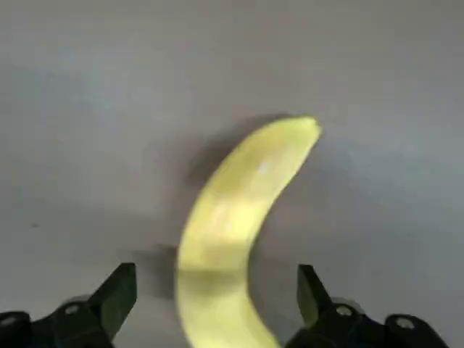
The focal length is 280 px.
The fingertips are 2.6 centimetres off the table.
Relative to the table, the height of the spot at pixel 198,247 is 2.1 centimetres.
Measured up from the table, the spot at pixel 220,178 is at 1.7 centimetres.
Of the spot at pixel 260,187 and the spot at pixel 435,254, the spot at pixel 260,187 is higher.
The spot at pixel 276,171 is 2.1 centimetres above the table.
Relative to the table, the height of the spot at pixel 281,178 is 1.9 centimetres.
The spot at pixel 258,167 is 2.3 centimetres above the table.
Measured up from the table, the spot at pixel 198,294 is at 2.3 centimetres.
